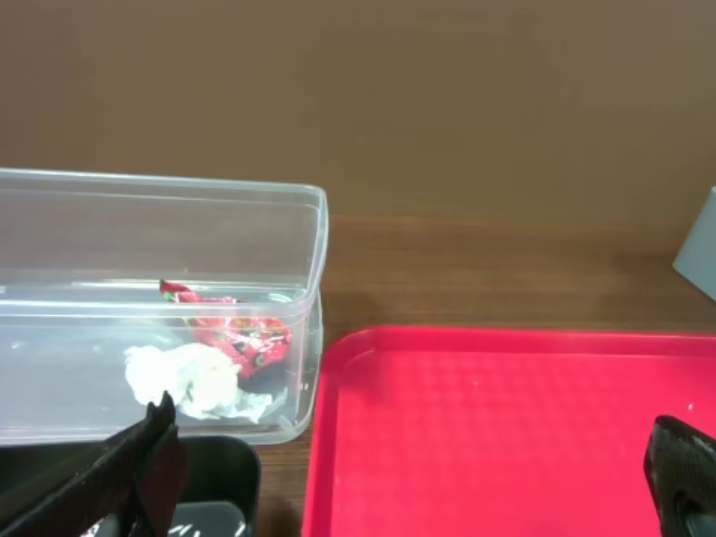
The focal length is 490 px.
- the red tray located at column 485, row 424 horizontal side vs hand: Right
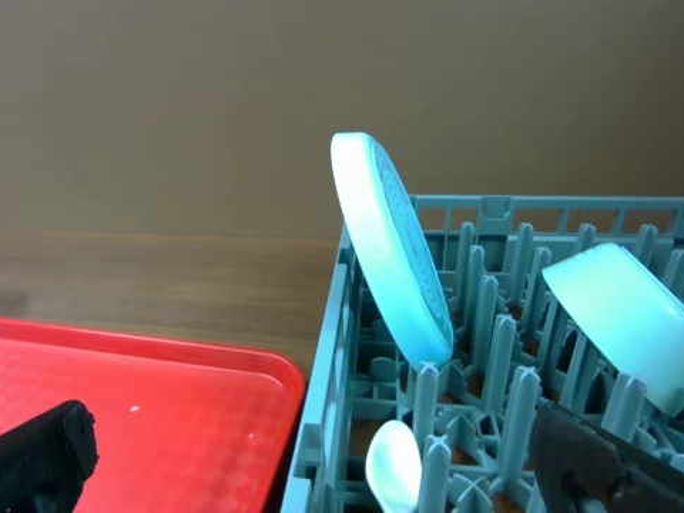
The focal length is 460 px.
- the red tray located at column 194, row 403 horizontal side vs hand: Left
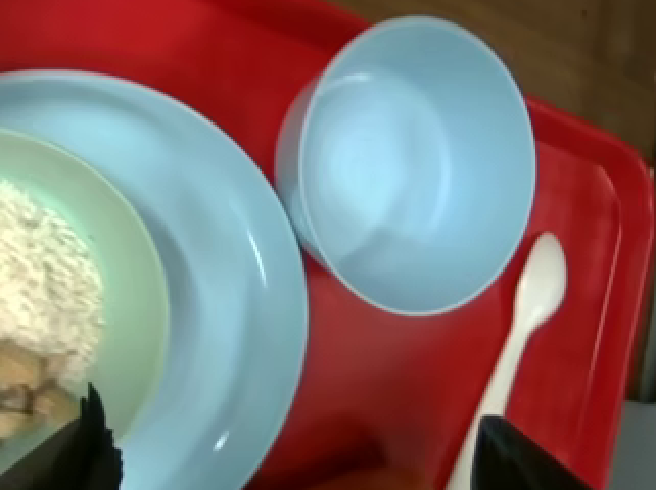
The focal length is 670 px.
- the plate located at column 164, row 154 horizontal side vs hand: Left
